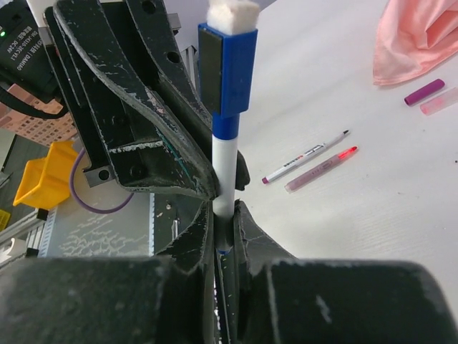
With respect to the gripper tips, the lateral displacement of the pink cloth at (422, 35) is 247 millimeters right.
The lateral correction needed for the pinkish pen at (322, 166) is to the right.
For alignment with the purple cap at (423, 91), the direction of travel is right.
